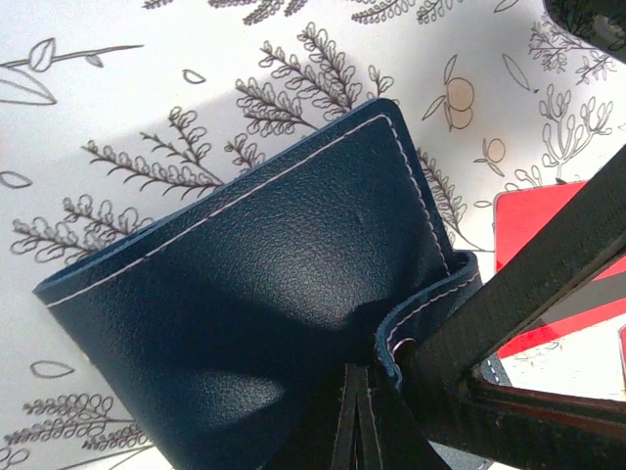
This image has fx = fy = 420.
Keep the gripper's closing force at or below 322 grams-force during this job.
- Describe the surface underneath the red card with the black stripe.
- A white surface with plant drawings
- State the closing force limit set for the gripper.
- The closing force limit is 322 grams-force.
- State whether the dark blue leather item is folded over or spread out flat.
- The dark blue leather item is folded over.
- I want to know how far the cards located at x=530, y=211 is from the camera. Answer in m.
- 0.127 m
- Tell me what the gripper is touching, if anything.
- The gripper is touching the stitched edge of a navy blue leather wallet.
